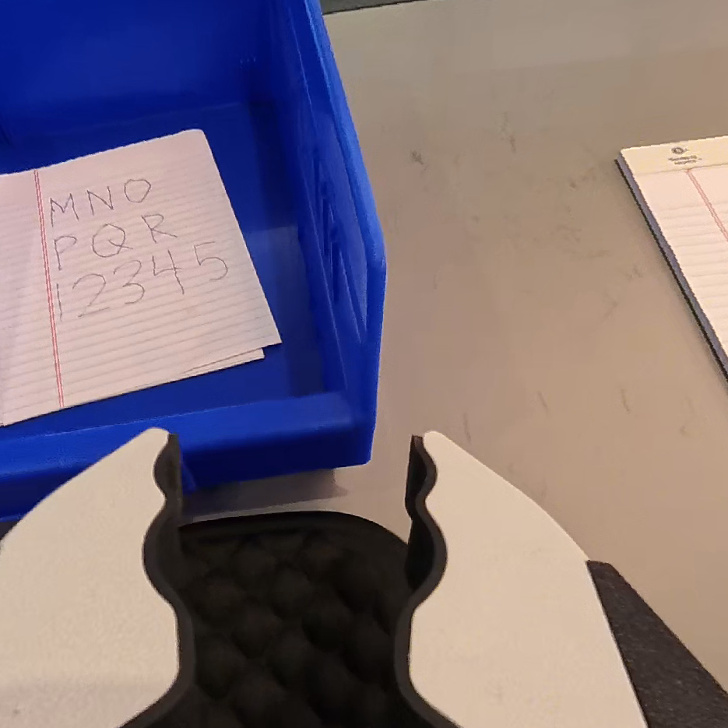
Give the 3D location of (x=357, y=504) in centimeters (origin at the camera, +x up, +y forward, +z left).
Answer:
(-5.6, 23.4, 0.3)

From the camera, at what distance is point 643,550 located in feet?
0.729

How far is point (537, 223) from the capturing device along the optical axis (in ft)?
1.106

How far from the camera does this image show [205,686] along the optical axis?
0.571ft

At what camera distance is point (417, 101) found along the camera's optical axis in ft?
1.345

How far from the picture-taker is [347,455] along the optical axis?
211 mm

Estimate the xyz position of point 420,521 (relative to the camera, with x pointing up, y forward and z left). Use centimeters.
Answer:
(-2.6, 10.0, -0.9)

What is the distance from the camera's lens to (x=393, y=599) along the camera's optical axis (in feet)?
0.630

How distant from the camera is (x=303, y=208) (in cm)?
29.7

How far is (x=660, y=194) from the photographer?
343 mm

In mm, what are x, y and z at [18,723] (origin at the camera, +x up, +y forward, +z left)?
(-39, 58, 37)

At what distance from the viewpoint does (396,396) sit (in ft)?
0.882
